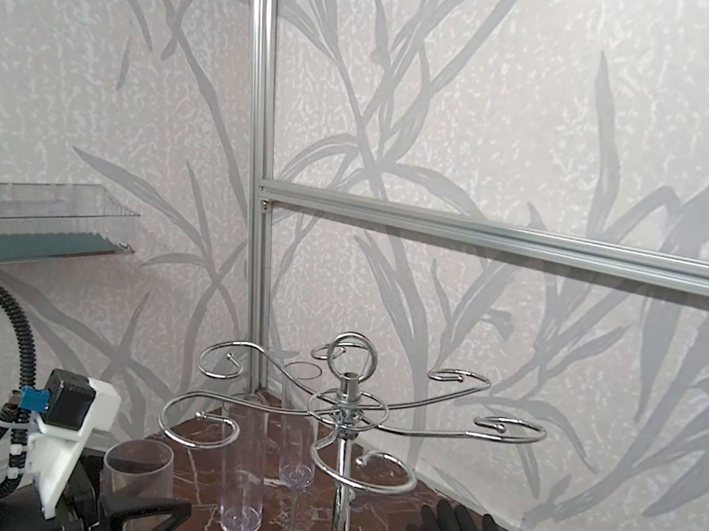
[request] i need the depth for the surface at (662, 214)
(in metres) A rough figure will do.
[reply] 0.61 metres
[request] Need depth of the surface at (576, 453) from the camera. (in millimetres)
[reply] 693 millimetres
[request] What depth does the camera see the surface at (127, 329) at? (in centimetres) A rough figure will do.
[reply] 86 centimetres
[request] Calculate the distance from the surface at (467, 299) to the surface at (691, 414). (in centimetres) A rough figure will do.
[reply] 30 centimetres
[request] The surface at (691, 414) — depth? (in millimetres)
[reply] 606 millimetres
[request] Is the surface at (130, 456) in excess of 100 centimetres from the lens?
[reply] nope
